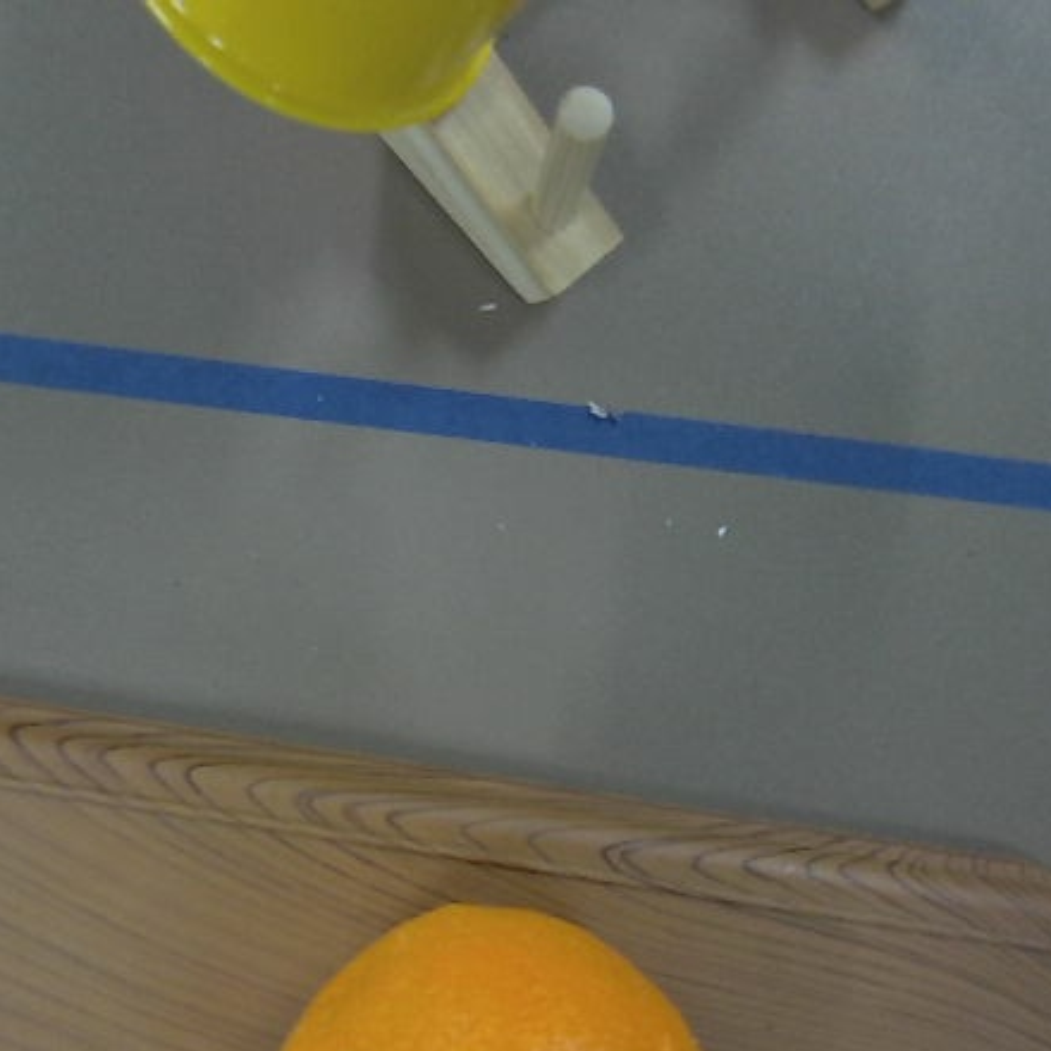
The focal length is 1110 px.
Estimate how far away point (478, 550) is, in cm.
23.0
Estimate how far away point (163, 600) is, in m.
0.23
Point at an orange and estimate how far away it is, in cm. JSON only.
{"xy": [486, 1025], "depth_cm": 16.1}
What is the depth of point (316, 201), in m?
0.23
